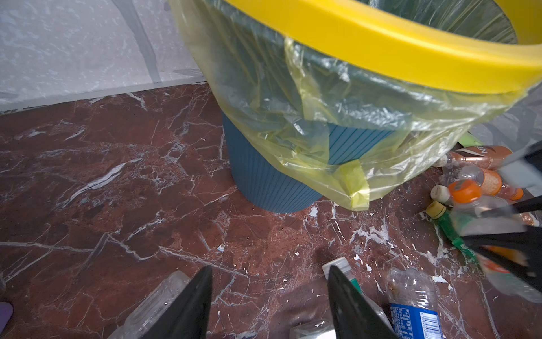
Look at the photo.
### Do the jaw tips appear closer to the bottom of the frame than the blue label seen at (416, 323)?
No.

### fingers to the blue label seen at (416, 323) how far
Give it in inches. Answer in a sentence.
From the fingertips, the distance to the blue label seen at (416, 323) comes to 11.3 inches.

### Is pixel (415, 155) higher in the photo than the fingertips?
Yes.

